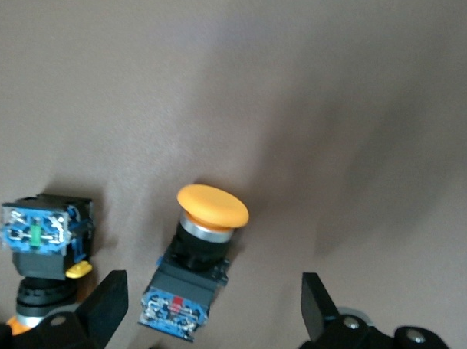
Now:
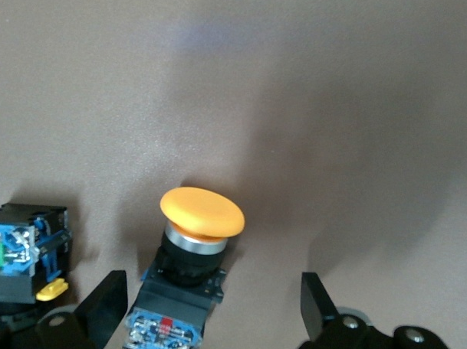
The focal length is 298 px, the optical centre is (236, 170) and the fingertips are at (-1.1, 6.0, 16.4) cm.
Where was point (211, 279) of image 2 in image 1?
[217, 266]
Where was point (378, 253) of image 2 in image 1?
[373, 242]
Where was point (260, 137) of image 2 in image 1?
[265, 143]
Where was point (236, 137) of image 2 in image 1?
[244, 143]
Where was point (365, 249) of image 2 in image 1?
[360, 240]
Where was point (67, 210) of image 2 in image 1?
[92, 202]
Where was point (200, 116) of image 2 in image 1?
[213, 124]
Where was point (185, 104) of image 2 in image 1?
[200, 113]
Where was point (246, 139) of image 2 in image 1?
[253, 145]
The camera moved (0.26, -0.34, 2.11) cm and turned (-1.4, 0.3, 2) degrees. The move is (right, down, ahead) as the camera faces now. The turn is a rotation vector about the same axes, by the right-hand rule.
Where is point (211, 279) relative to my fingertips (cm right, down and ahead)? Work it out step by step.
Same point in image 1: (217, 266)
Lens distortion: small
Without the rotation = (217, 266) rotated by (1.4, -0.3, -2) degrees = (219, 259)
Shift in y = 259 - 279 = -20 px
Pixels from centre = 259 - 170 = 89 px
Depth = (focal length * move down - pixels from centre * move ahead) / shift = (298 * (-0.34) - 89 * 2.11) / (-20) = (-101.32 - 187.79) / (-20) = -289.11 / (-20) = 14.5 cm
Right of the camera = (x - centre x) * depth / focal length = (211 - 236) * 14.5 / 298 = -1.2 cm
Down from the camera = (y - centre y) * depth / focal length = (279 - 170) * 14.5 / 298 = 5.3 cm
Offset = (right, down, depth) - fingertips = (-1.2, 5.3, 14.5) - (-1.1, 6.0, 16.4) = (-0.1, -0.7, -1.9) cm
If I closed now, would that point be between the fingertips? yes
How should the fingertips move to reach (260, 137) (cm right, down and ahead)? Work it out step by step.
Same point in image 1: (265, 143)
Lens distortion: small
Without the rotation = (265, 143) rotated by (1.4, -0.3, -2) degrees = (262, 135)
Shift in x = 262 - 260 = 2 px, too small to triangulate
Estimated depth: about 14.7 cm
Right of the camera = (x - centre x) * depth / focal length = (260 - 236) * 14.7 / 298 = 1.2 cm
Down from the camera = (y - centre y) * depth / focal length = (137 - 170) * 14.7 / 298 = -1.6 cm
Offset = (right, down, depth) - fingertips = (1.2, -1.6, 14.7) - (-1.1, 6.0, 16.4) = (2.3, -7.6, -1.7) cm
If I closed now, would that point be between the fingertips? no
